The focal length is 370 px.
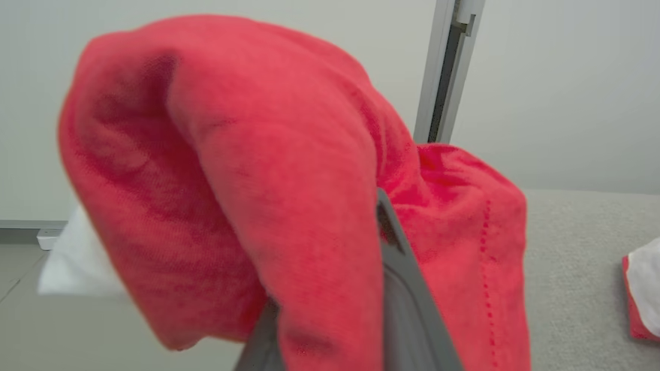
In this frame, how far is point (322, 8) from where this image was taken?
55.6 centimetres

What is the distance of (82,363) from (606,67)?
101.1cm

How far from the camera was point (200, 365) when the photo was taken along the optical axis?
60.1 cm

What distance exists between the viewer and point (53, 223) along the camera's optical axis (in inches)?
30.04

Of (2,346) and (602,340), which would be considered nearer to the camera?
(602,340)

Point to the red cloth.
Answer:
(236,160)

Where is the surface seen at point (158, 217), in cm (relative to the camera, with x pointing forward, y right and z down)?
(7.6, -3.5, 0.6)

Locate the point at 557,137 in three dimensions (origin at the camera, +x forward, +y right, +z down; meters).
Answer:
(0.686, 0.445, -0.093)

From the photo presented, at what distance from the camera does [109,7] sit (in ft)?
1.801

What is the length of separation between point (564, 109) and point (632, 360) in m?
0.557

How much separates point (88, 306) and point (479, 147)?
78.4 centimetres

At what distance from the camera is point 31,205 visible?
2.428ft

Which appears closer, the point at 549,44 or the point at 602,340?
the point at 602,340

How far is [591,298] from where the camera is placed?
26.5 cm

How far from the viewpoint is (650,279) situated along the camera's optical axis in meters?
0.230

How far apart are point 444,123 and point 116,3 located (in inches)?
22.11

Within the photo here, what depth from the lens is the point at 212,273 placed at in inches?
3.23

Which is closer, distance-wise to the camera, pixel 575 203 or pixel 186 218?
pixel 186 218
